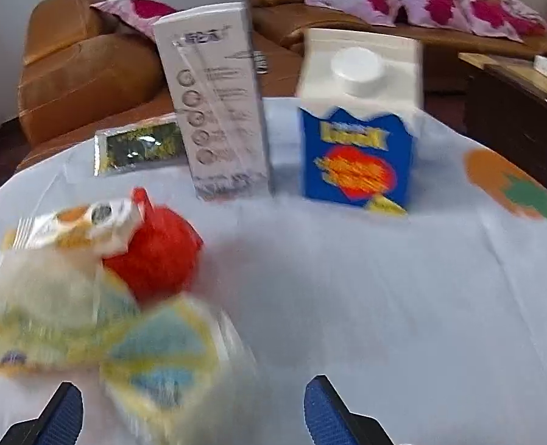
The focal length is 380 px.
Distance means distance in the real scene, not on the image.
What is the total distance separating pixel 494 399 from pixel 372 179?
5.86 inches

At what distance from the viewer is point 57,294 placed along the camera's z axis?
5.58 inches

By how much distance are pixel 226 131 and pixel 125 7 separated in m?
1.288

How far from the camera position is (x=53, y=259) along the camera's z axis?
14.7 centimetres

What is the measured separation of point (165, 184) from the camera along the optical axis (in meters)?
0.286

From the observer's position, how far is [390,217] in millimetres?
242

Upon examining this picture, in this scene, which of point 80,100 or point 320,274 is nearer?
point 320,274

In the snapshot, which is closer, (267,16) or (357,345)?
(357,345)

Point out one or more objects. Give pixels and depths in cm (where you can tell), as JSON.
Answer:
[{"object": "flat orange-white packet", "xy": [78, 224], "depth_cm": 16.7}, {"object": "crumpled yellow wrappers", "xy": [97, 327], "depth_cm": 14.5}, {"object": "blue-white carton", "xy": [359, 132], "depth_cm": 22.2}, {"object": "red mesh ball", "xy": [158, 248]}, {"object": "tall grey carton", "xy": [218, 102], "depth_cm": 22.4}, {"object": "flat dark-green foil pack", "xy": [139, 147], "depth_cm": 30.3}]

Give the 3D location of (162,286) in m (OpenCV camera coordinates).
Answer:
(-0.054, 0.031, 0.176)

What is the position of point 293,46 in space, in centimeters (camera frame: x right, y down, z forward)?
(13.3, -83.5, 165.0)

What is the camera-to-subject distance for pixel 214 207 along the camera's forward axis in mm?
261

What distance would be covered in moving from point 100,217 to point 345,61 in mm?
161

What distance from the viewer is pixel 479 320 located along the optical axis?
0.576 ft

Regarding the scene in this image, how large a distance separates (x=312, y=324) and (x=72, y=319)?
11.5 cm

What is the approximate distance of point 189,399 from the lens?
125 millimetres

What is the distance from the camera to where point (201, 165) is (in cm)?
25.2

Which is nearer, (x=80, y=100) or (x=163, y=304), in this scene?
(x=163, y=304)
